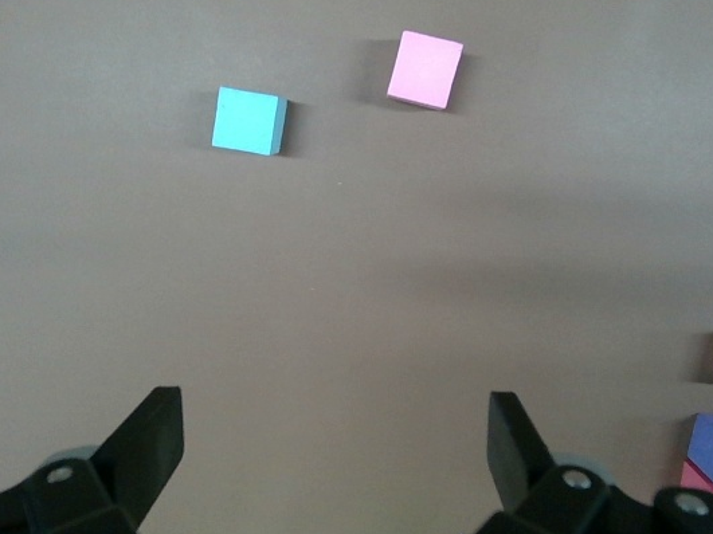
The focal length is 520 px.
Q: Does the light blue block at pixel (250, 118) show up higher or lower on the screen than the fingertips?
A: The light blue block at pixel (250, 118) is higher in the frame.
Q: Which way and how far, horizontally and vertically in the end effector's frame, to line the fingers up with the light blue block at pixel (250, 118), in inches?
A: Go 4.3 inches left and 5.2 inches up.
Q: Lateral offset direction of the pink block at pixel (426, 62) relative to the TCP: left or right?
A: Should be right.
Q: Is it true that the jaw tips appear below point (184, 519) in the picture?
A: No.
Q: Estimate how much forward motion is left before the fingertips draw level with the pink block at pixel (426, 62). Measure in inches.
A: Something like 14.1 inches.
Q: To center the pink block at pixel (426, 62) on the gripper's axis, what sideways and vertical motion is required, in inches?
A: It's 2.6 inches right and 7.3 inches up.
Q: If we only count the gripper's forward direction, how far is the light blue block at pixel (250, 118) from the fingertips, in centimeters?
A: That'd be 36.3 centimeters.
